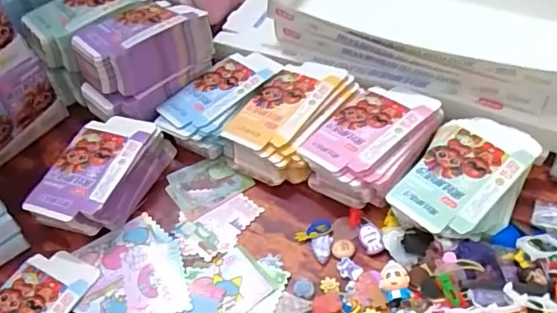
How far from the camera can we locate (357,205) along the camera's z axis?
53.3 cm

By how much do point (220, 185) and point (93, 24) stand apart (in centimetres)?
25.5

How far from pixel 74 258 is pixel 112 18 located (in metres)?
0.300

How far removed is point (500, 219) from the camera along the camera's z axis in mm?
484

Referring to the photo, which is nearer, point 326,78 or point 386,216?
point 386,216

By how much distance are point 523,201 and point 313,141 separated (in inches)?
9.12

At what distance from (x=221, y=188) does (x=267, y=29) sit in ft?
0.780

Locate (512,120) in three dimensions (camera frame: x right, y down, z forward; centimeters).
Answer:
(25.6, -3.8, 55.2)

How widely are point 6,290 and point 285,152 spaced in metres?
0.323

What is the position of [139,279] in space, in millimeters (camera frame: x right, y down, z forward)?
(-142, 125, 495)

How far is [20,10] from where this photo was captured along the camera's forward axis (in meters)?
0.666

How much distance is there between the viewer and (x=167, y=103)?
62.0 cm

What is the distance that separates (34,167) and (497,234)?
55.0 centimetres

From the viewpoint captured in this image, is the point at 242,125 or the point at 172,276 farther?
the point at 242,125

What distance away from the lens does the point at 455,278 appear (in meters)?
0.446

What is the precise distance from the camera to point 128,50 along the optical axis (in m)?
0.590

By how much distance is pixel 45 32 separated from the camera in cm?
62.3

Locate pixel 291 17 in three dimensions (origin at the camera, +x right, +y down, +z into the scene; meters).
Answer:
(0.016, -0.166, 0.618)

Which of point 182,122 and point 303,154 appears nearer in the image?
point 303,154

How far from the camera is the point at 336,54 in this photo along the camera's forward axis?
0.631m

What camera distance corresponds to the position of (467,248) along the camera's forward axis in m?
0.467
